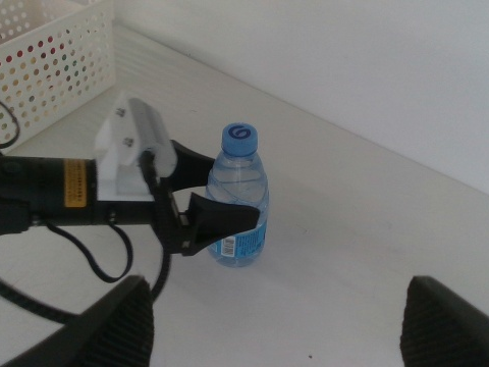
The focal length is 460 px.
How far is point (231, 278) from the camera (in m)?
0.49
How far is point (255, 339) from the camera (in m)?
0.45
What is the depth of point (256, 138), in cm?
40.3
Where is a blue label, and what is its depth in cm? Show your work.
Location: (246, 245)
Edge pixels: (220, 253), (265, 236)
Apparent span = sqrt((265 - 220)**2 + (253 - 236)**2) = 48 px
Physical span ~ 4.9 cm
Depth = focal length * physical span / apparent span = 460 * 4.9 / 48 = 47.0 cm
